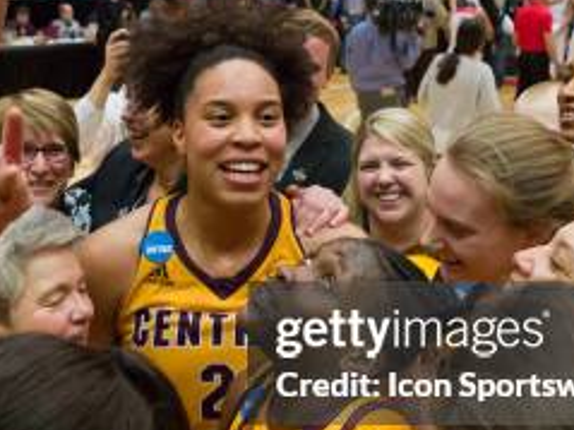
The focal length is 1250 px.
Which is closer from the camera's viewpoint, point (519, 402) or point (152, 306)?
point (519, 402)

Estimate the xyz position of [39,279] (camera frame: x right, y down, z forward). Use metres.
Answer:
(-0.49, 0.13, 2.47)

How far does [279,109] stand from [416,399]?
109 cm

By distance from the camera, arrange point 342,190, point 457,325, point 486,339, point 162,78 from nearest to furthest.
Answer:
point 486,339 < point 457,325 < point 162,78 < point 342,190

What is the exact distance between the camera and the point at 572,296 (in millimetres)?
1629

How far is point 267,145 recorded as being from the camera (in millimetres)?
2889

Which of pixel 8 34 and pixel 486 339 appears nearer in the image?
pixel 486 339

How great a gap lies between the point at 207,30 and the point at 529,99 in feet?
5.95

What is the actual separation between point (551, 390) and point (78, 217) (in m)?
2.83

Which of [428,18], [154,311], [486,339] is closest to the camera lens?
[486,339]

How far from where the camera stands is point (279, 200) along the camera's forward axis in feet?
9.98

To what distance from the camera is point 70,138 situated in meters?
4.00

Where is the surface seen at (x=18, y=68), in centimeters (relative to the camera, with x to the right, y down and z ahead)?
(-300, -164, 1371)

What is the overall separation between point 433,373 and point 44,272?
2.80 ft

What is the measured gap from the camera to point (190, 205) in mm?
2927

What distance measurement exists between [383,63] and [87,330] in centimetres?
697

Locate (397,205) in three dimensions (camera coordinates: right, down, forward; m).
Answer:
(0.31, -0.03, 3.59)

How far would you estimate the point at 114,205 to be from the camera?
4.12 meters

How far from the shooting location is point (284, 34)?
10.9ft

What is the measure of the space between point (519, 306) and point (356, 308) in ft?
1.88

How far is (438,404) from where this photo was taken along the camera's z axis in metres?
1.75

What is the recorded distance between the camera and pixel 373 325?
226 cm
